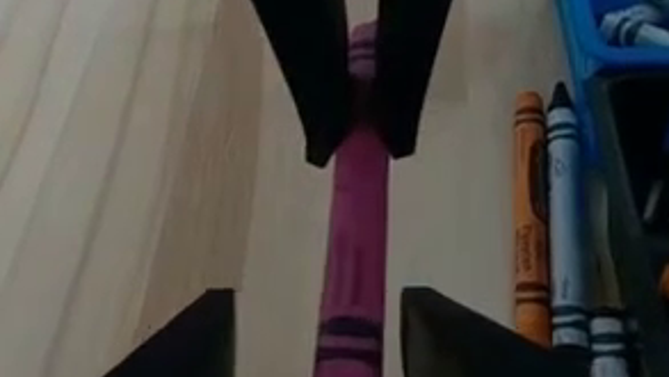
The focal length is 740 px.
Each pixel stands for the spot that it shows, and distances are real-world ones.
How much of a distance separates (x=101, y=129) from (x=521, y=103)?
138 millimetres

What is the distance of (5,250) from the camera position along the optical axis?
0.222 metres

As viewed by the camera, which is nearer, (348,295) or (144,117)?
(348,295)

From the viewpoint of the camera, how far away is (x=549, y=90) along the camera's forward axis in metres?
0.243

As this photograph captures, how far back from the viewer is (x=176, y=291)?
209 mm

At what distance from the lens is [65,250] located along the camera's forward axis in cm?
22.0

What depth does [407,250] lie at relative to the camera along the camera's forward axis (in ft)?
0.693

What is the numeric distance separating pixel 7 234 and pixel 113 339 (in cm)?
5.6

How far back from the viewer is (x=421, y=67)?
0.352ft

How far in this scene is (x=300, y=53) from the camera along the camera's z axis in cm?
10.6

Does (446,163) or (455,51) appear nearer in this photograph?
(446,163)

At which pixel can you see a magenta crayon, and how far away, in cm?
[345, 307], 9.1 cm

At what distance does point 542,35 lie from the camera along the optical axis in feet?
0.846

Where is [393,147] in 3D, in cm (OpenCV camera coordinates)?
(0.9, -0.6, 11.6)

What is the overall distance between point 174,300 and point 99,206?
4.5 centimetres

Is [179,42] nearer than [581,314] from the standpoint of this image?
No

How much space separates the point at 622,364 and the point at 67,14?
0.771 ft

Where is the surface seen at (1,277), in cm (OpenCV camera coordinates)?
(-10.2, 2.7, 21.6)
